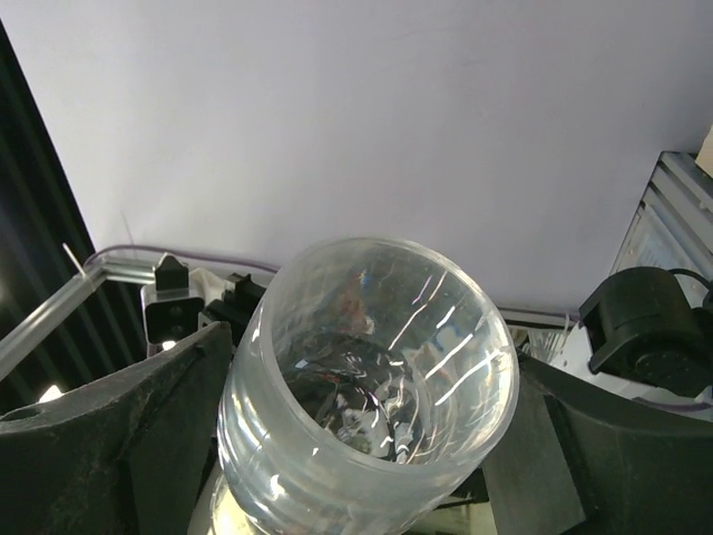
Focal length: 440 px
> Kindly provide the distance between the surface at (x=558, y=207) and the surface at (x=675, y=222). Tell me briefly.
5.5 inches or so.
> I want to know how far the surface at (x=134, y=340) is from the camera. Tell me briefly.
Somewhere near 95.5 inches.
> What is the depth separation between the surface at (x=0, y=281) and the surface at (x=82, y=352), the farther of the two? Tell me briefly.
15.0 inches farther.
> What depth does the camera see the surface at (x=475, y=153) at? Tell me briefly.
23.3 inches, roughly.
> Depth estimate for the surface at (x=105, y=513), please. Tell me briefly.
Close to 2.8 inches.
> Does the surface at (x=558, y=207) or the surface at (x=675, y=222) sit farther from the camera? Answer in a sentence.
That's the surface at (x=558, y=207).
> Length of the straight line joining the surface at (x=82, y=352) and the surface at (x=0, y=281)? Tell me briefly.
Estimated: 20.9 inches.
